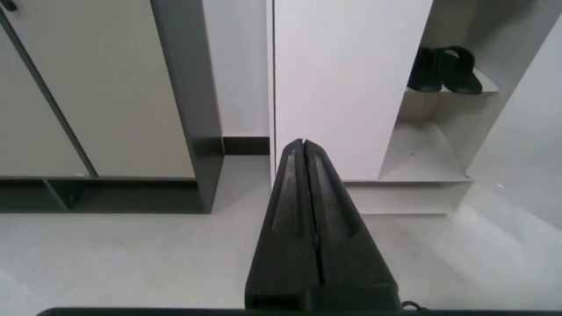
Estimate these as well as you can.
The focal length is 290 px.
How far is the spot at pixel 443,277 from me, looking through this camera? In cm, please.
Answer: The spot at pixel 443,277 appears at a camera distance of 65.5 cm.
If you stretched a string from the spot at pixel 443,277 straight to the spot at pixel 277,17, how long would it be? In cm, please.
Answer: The distance separating the spot at pixel 443,277 and the spot at pixel 277,17 is roughly 65.6 cm.
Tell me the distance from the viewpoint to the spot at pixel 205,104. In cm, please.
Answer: The estimated depth of the spot at pixel 205,104 from the camera is 71.6 cm.
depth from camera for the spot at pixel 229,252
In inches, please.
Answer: Along the camera's viewing axis, the spot at pixel 229,252 is 27.1 in out.
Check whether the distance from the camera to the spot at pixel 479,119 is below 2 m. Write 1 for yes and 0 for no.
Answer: 1
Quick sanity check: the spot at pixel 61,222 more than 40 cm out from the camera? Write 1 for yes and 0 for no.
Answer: 1
